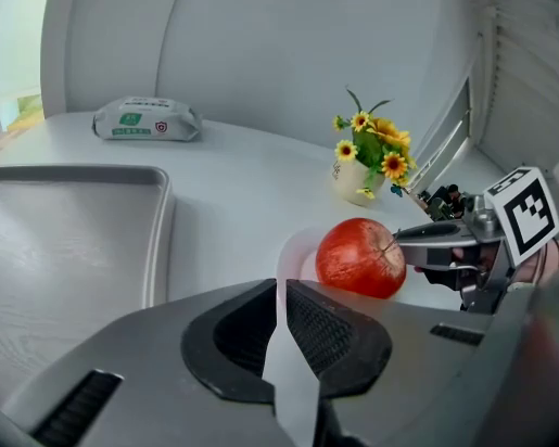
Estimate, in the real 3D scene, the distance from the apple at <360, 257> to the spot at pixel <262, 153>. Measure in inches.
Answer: around 11.2 in
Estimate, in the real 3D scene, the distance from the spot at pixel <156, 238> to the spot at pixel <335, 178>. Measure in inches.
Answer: around 12.2 in
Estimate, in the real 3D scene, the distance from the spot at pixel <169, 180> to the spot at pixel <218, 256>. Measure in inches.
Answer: around 3.4 in
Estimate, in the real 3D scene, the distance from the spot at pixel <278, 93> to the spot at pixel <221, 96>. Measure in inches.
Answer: around 7.4 in
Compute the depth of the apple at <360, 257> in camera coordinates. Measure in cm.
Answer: around 10.5 cm
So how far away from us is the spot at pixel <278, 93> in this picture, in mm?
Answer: around 446 mm
